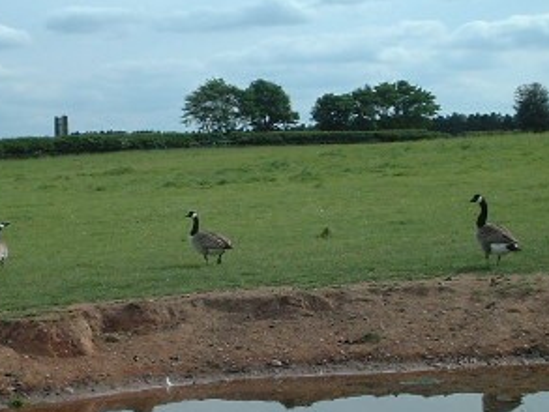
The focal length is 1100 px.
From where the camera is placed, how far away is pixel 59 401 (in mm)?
18914

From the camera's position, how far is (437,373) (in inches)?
784

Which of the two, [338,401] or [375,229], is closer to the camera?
[338,401]

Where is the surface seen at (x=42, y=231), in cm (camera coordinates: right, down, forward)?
(-761, 83, 3588)

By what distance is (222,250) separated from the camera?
88.2ft

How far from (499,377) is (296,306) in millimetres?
4295

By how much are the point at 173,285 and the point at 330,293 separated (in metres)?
3.77

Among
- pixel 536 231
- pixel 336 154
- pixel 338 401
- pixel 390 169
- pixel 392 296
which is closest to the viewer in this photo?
pixel 338 401

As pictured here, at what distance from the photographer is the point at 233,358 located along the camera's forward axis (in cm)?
2032

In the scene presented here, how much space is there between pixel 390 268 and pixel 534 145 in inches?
1201

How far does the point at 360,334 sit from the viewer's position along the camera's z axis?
2098cm

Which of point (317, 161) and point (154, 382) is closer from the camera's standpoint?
point (154, 382)

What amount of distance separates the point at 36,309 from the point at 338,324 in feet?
19.7

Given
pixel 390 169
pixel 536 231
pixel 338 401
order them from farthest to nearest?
1. pixel 390 169
2. pixel 536 231
3. pixel 338 401

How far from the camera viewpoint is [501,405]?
1803 centimetres

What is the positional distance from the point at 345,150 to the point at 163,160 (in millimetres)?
10784

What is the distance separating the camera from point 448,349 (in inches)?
807

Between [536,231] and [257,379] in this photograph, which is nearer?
[257,379]

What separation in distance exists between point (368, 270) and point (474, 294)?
3158 mm

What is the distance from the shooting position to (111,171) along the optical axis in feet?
181

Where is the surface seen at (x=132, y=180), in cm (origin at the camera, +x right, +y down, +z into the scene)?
(-652, -115, 5032)

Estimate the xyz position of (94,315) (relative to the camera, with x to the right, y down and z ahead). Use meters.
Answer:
(-3.53, 2.15, 21.43)

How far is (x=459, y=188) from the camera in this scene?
41.4 meters
